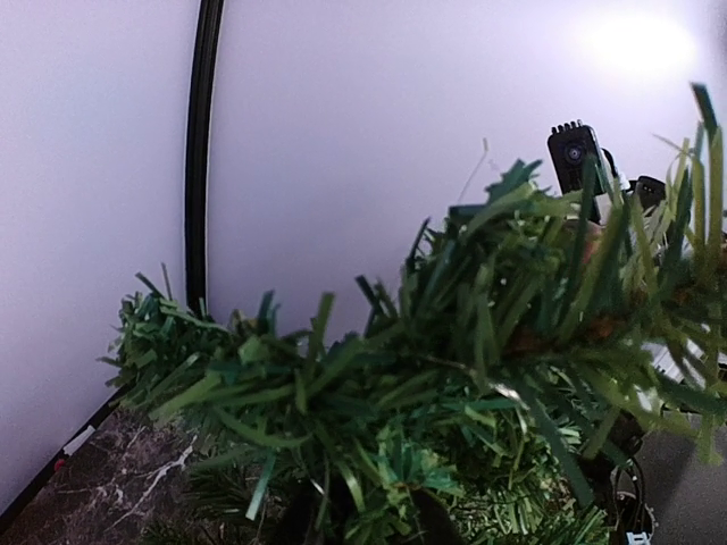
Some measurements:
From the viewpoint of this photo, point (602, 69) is 46.7 cm away.
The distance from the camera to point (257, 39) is 55.6 cm.
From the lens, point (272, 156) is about 63.3 cm away.
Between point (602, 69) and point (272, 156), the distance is 56.9 cm.
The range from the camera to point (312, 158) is 62.1 cm.
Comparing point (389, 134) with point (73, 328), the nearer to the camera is point (73, 328).
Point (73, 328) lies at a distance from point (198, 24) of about 52.4 cm.
